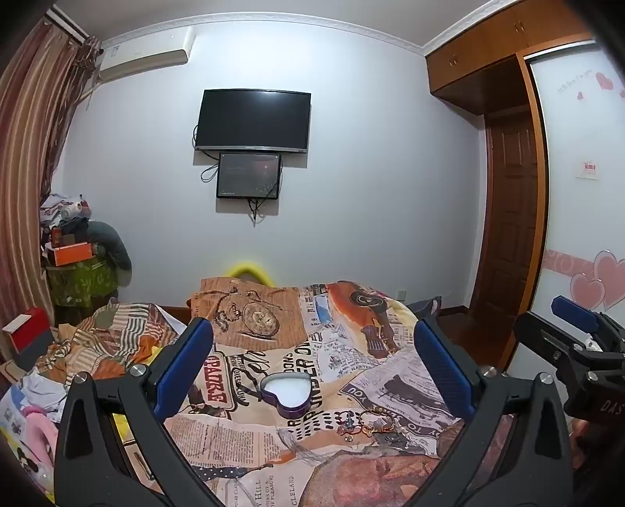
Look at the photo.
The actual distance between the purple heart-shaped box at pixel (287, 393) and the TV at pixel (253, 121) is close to 1.49 m.
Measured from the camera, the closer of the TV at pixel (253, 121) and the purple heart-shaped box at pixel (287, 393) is the purple heart-shaped box.
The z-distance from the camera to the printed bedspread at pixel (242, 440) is 0.27 m.
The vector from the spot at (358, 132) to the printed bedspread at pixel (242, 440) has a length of 1.78 m.
